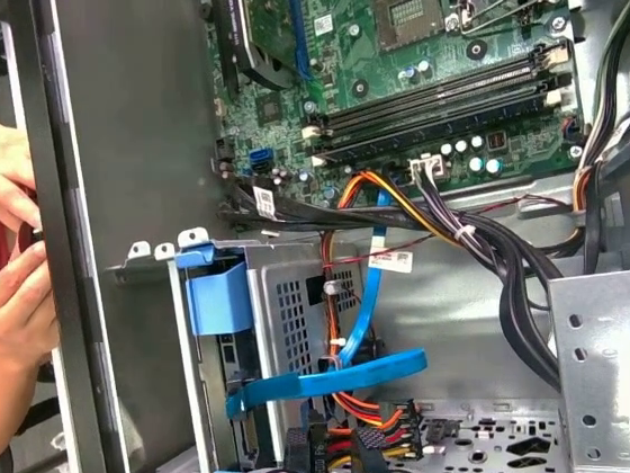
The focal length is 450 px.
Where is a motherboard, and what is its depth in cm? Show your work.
Location: (333, 89)
Edges: (215, 103), (578, 103)
Apparent span = 578 - 215 = 363 px
True span ≈ 25.2 cm
Depth = focal length · true span / apparent span = 450 · 25.2 / 363 = 31.2 cm
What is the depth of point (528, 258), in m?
0.20
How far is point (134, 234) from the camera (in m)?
0.26
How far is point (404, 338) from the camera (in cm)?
32.3
